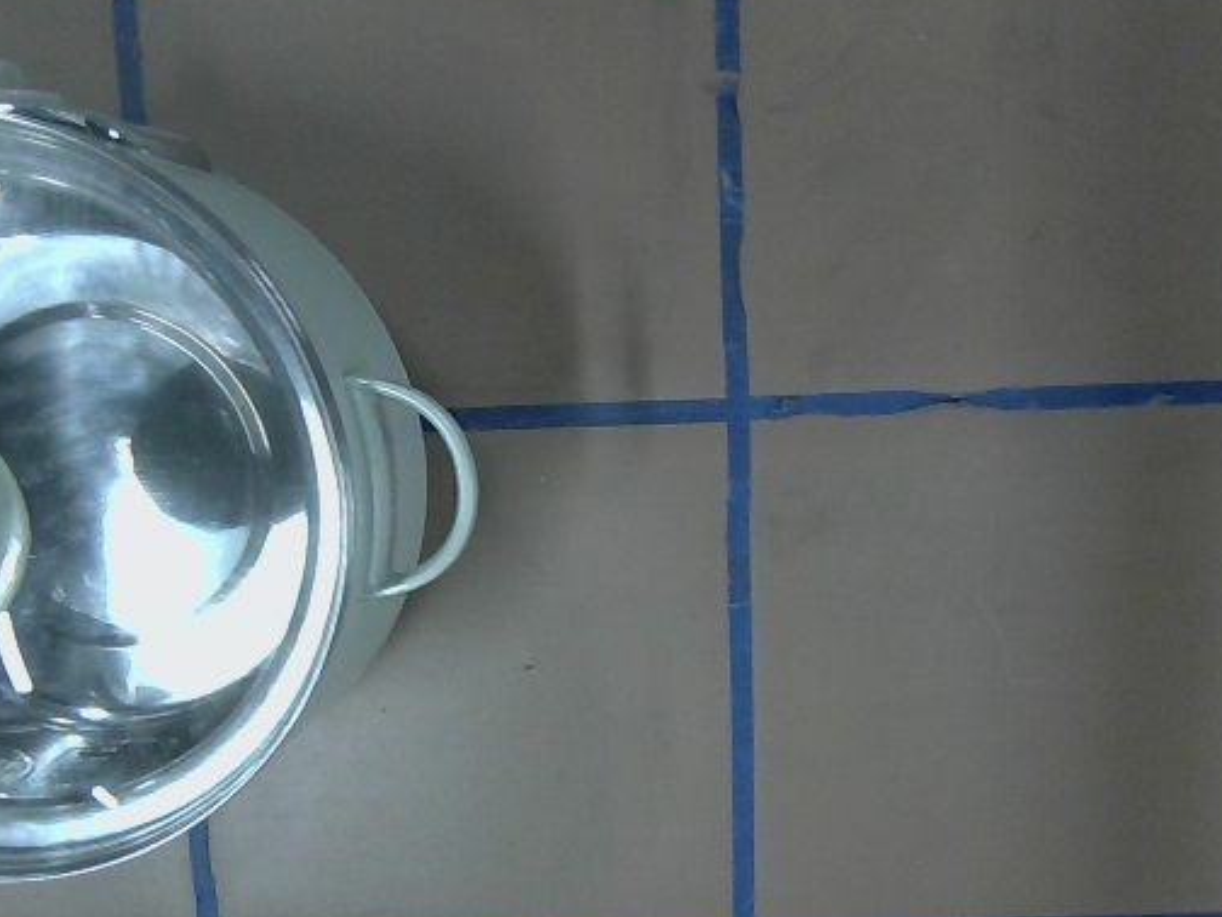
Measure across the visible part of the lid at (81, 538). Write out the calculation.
Physical span ≈ 22.9 cm
Opposite edges: (81, 134), (81, 864)
Span in pixels = 864 − 134 = 730 px
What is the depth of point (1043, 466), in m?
0.476
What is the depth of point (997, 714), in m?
0.494
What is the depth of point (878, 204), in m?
0.459
